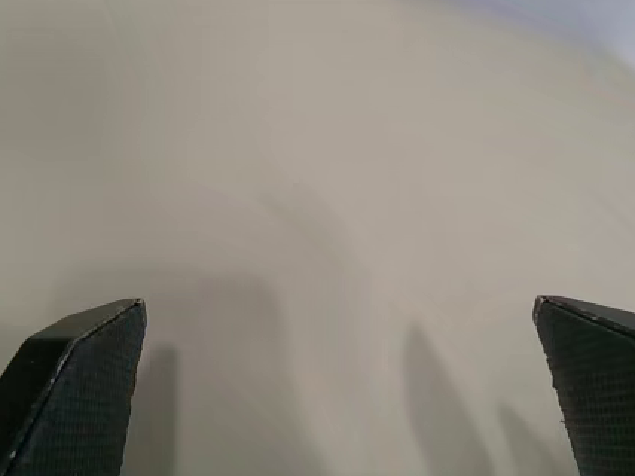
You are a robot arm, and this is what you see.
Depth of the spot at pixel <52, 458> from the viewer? About 6.5 cm.
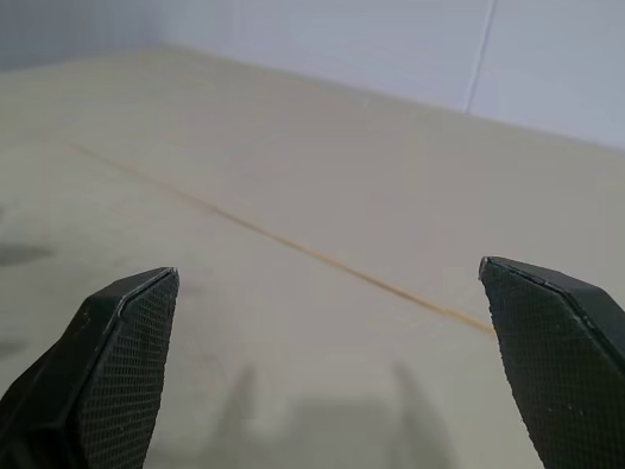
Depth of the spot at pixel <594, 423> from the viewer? About 6.7 cm.
